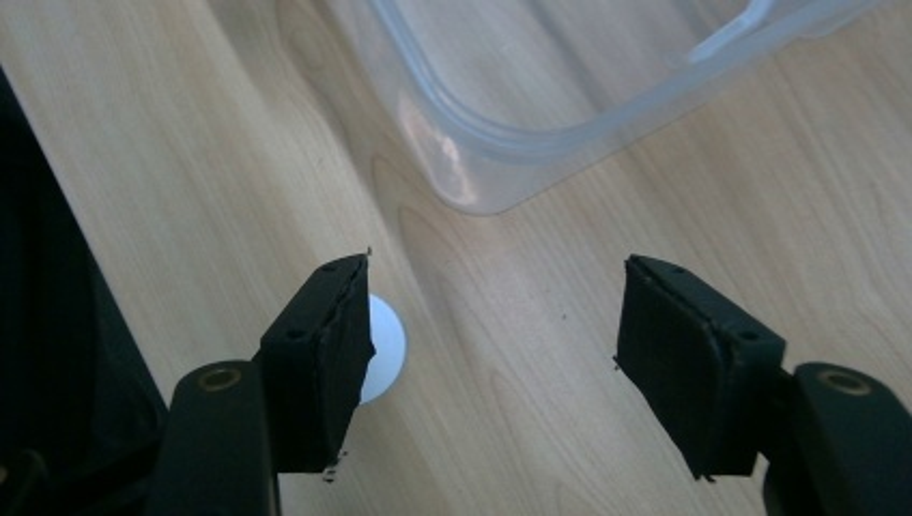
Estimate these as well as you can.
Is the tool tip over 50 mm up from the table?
Yes

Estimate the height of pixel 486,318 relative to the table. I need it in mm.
Approximately 0 mm

